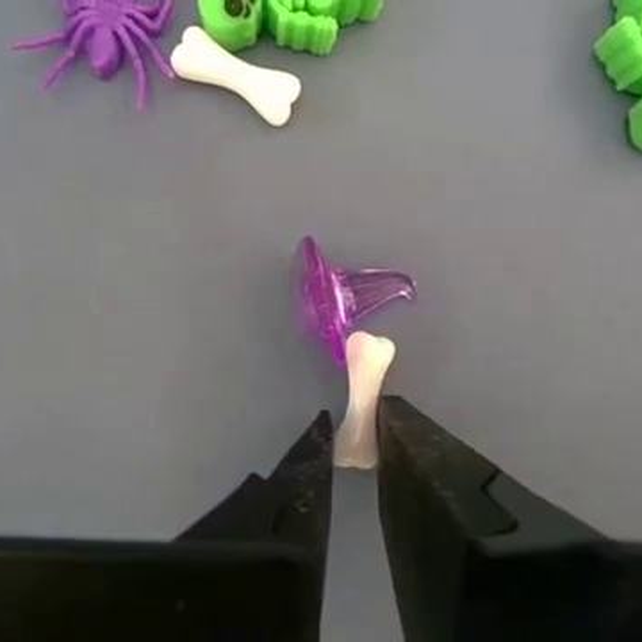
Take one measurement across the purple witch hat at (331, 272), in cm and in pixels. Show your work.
Physical size ~ 1.8 cm
Opposite edges: (303, 240), (368, 313)
Size in pixels = sqrt((368 - 303)**2 + (313 - 240)**2) = 98 px
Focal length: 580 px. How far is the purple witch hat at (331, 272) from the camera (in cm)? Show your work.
Depth = focal length * physical size / size in pixels = 580 * 1.8 / 98 = 10.7 cm
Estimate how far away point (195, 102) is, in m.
0.112
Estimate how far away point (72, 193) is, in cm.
11.0
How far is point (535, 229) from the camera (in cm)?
11.3
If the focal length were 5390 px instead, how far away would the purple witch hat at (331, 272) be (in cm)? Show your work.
Depth = focal length * physical size / size in pixels = 5390 * 1.8 / 98 = 99.0 cm
